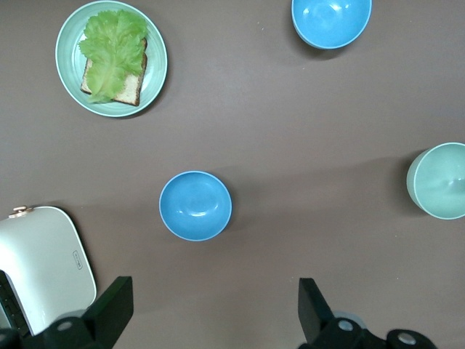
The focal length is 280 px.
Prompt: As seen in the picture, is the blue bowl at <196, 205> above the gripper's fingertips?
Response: Yes

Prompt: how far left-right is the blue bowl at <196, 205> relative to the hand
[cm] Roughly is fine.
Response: 7 cm to the left

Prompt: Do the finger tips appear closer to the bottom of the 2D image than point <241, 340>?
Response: No

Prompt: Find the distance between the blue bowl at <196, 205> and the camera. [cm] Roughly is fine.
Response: Approx. 57 cm

